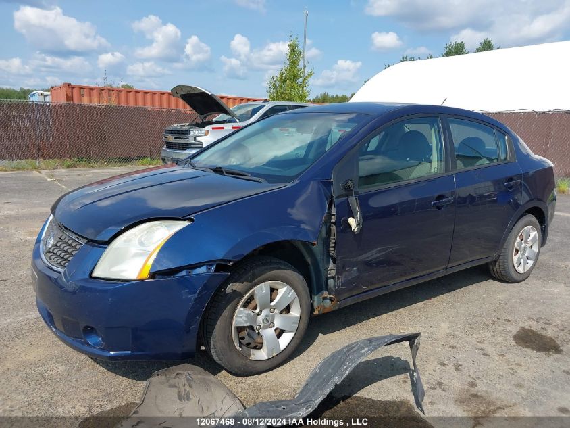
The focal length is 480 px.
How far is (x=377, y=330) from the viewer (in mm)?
3634

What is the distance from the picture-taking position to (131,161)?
49.1ft

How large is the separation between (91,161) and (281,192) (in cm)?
1272

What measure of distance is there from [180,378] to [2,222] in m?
5.16

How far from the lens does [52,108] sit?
44.0 feet

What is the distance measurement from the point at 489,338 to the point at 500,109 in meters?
17.7

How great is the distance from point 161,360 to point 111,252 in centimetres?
66

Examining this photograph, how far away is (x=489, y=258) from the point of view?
14.4ft

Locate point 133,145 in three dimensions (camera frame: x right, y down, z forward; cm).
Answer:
(-469, -211, 1495)

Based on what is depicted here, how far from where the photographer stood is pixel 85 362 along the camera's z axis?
121 inches

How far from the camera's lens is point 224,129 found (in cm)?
1027

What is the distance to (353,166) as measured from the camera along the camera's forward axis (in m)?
3.30

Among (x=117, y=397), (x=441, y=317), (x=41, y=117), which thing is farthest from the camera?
(x=41, y=117)

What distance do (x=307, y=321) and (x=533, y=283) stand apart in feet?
9.52

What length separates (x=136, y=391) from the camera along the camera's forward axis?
279 cm

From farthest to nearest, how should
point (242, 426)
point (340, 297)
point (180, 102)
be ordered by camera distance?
point (180, 102)
point (340, 297)
point (242, 426)

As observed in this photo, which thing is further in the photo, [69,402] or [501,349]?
[501,349]

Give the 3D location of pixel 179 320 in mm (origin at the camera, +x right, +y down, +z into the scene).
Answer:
(-565, 567, 2582)

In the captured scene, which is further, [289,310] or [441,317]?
[441,317]

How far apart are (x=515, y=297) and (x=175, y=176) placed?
3233 mm

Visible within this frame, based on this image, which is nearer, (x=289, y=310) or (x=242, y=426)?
(x=242, y=426)

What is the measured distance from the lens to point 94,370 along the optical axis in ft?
9.76

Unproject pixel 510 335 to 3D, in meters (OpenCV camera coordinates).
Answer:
(1.71, 0.92, 3.67)
